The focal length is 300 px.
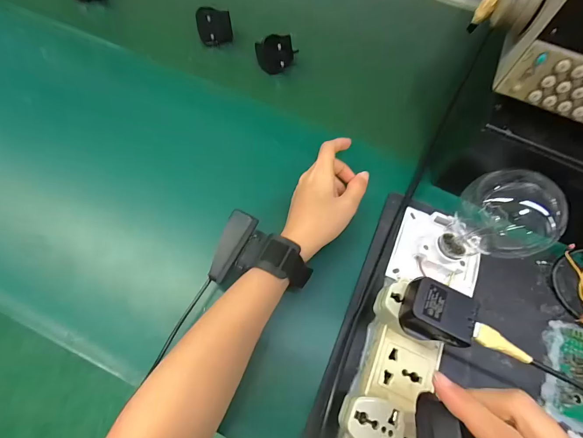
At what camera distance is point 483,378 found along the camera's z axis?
0.905 feet

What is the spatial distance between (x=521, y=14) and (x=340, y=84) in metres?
0.274

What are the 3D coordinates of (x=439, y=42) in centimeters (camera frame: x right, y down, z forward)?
(20.9, -25.0, 42.4)

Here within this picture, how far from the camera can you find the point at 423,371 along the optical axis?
251mm

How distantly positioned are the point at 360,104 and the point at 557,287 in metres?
0.350

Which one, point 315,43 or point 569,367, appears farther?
point 315,43

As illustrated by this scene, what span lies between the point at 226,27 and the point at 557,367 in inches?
22.42

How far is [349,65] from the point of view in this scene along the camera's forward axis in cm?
48.0

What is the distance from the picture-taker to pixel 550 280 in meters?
0.317

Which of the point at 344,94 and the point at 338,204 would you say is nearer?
the point at 338,204

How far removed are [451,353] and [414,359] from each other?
2.30 inches

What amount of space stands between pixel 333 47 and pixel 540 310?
0.446 m

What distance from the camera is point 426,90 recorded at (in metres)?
0.436

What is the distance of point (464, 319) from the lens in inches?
8.47

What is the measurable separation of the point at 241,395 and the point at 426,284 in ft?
0.620

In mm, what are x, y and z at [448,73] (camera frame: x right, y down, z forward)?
(220, -203, 418)

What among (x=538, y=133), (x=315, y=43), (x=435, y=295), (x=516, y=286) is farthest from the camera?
(x=315, y=43)

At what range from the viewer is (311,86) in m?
0.489

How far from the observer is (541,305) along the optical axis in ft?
1.019

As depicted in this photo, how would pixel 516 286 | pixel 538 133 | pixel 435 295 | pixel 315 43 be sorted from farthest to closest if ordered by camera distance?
pixel 315 43 → pixel 516 286 → pixel 538 133 → pixel 435 295

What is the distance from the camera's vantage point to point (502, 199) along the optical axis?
0.222 meters

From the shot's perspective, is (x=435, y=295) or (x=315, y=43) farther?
(x=315, y=43)

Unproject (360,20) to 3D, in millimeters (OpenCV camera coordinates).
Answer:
(107, -305, 460)
